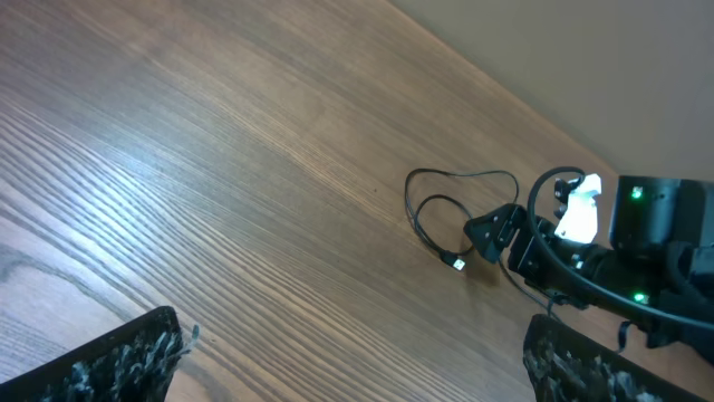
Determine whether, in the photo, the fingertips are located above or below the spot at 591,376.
In the photo, the fingertips are above the spot at 591,376.
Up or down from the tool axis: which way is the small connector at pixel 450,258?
Move down.
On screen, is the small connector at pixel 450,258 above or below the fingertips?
In the photo, the small connector at pixel 450,258 is above the fingertips.
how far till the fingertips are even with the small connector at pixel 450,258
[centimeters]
Looks like 32.2 centimeters.
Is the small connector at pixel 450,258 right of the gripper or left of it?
My answer: right.
